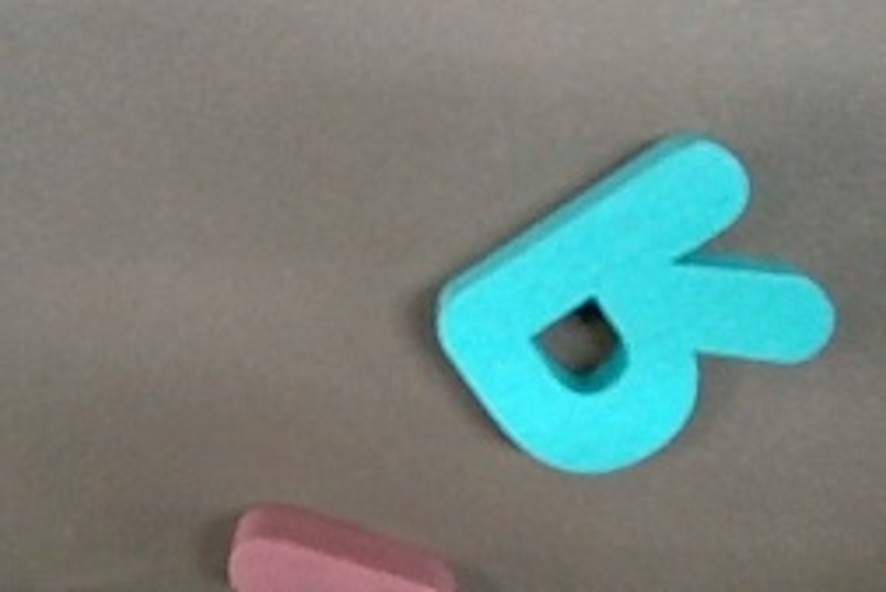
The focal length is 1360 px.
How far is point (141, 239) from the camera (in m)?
0.143
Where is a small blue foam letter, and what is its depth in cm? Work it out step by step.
Pixel: (614, 250)
Opposite edges: (487, 410), (725, 256)
Apparent size = sqrt((725 - 487)^2 + (410 - 256)^2) = 283 px
Real size ≈ 2.8 cm
Depth = focal length * real size / apparent size = 1360 * 2.8 / 283 = 13.5 cm
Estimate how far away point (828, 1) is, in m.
0.134
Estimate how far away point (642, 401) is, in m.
0.137
